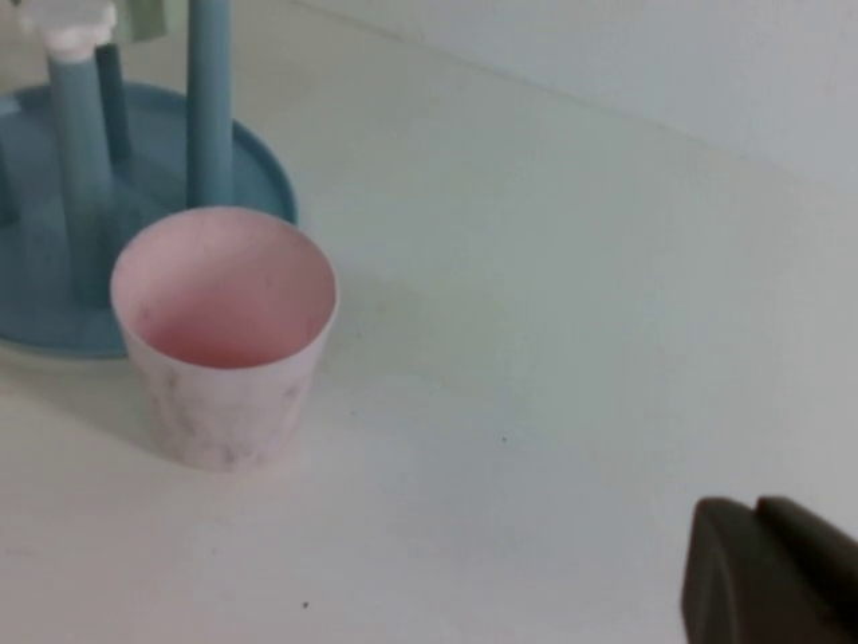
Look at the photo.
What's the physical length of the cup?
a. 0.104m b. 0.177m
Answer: a. 0.104m
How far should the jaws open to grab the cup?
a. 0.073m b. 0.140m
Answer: a. 0.073m
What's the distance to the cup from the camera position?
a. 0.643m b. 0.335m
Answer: b. 0.335m
